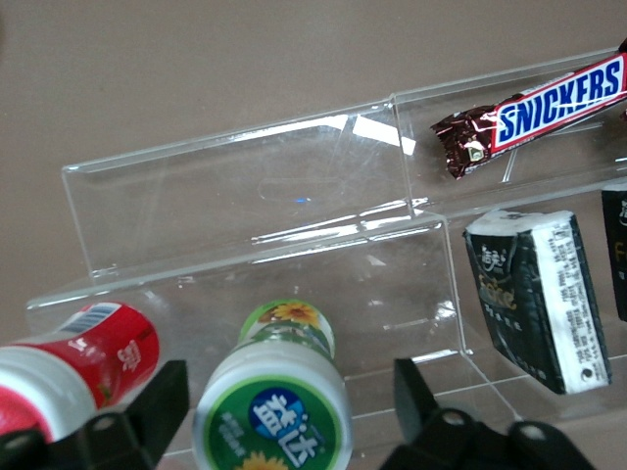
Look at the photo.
Operator: If I'm looking through this camera, how far away is the point at (227, 49)? Answer in a sentence.
Robot: The camera depth at the point at (227, 49) is 27.5 centimeters.
Operator: Give me the range from the camera to the green gum at (273, 404). Answer in a sentence.
Robot: From the viewpoint of this photo, the green gum at (273, 404) is 12.2 centimeters away.
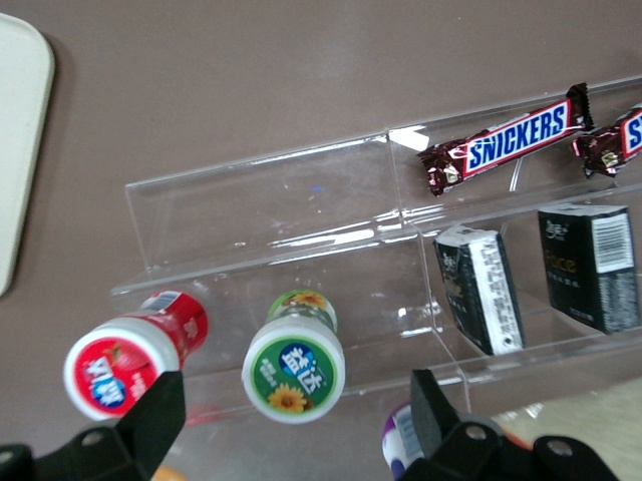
Operator: If I'm looking through this camera, how far away is the green gum at (295, 369)? Answer in a sentence.
Robot: The camera depth at the green gum at (295, 369) is 20.1 centimeters.
Operator: Give me the range from the camera to the purple-lidded bottle at (400, 442). Answer in a sentence.
Robot: From the viewpoint of this photo, the purple-lidded bottle at (400, 442) is 19.8 centimeters away.
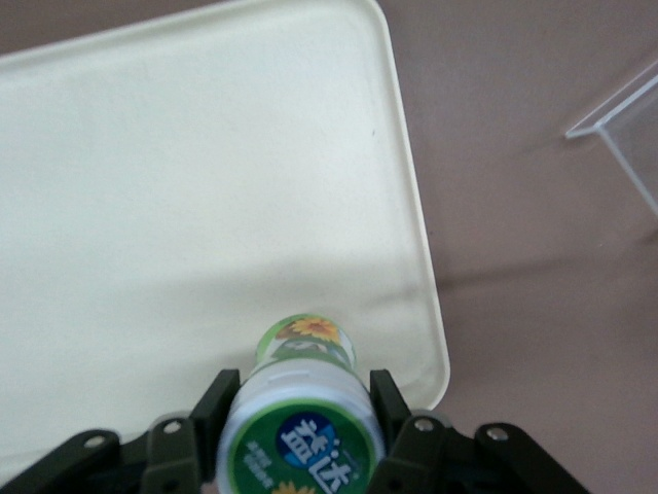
Operator: If I'm looking through this camera, how far away is the green gum at (301, 413)? Answer in a sentence.
Robot: The camera depth at the green gum at (301, 413) is 11.7 centimeters.
Operator: Give me the range from the camera to the point at (79, 351). Answer in a sentence.
Robot: From the viewpoint of this photo, the point at (79, 351) is 25.9 centimeters away.
